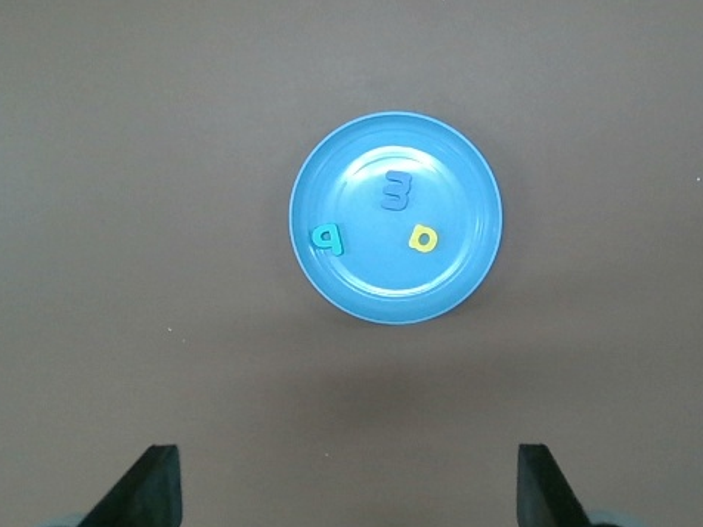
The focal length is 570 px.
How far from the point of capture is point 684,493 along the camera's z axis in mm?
567

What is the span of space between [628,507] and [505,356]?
20.4 cm

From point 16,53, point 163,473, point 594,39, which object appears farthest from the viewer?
point 16,53

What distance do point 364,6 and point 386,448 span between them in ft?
1.420

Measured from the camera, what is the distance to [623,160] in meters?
0.526

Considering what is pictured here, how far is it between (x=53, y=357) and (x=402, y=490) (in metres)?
0.380

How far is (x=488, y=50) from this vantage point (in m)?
0.523

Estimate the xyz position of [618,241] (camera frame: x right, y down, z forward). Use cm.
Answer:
(25.8, -2.1, 53.7)

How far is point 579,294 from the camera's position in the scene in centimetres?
54.8

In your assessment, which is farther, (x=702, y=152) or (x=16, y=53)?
(x=16, y=53)

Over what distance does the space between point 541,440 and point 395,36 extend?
1.387 feet

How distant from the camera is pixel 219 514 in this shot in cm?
61.1

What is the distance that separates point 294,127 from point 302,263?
13.1 centimetres

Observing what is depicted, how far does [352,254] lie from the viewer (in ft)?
1.815

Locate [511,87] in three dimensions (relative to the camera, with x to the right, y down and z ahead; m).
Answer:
(0.152, -0.166, 0.526)

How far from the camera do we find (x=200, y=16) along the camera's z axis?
1.777 feet

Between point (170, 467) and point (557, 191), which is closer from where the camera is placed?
point (170, 467)

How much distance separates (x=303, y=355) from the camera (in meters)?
0.579

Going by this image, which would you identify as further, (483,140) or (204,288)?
(204,288)

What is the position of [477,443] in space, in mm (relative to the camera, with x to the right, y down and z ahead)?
(128, 182, 577)

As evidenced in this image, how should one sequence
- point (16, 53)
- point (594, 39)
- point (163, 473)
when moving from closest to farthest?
point (163, 473) < point (594, 39) < point (16, 53)

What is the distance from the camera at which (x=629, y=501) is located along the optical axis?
22.54 inches

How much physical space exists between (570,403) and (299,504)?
0.970ft
